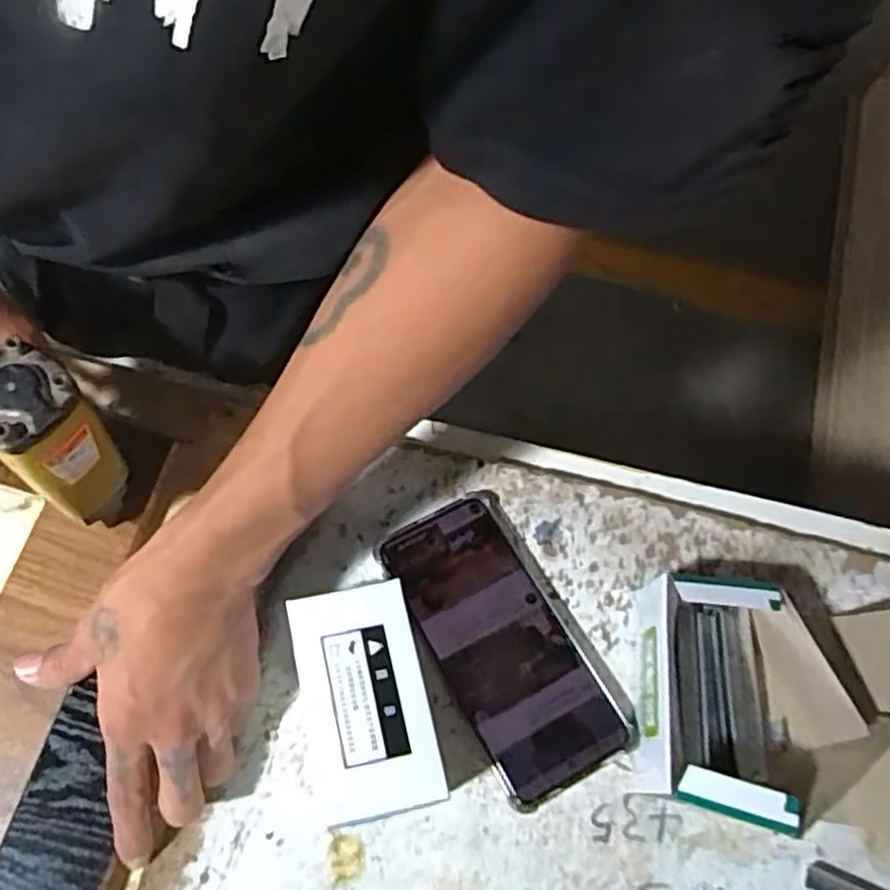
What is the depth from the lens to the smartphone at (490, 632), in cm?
42.6
